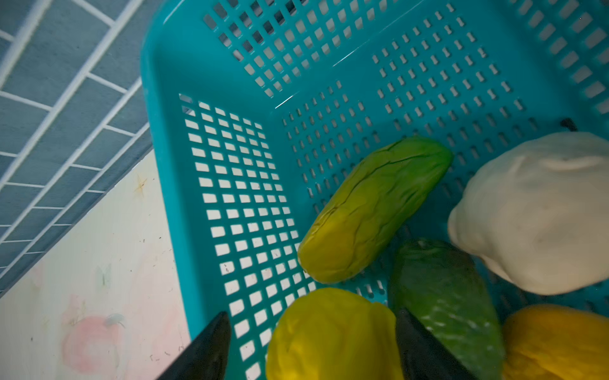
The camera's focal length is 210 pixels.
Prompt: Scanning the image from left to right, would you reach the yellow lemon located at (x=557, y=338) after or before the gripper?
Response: after

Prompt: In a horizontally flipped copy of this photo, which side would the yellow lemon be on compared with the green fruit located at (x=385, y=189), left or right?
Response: left

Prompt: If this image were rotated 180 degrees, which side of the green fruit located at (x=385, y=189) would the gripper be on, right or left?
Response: right

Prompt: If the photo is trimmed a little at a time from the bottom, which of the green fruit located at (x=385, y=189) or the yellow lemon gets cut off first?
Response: the yellow lemon

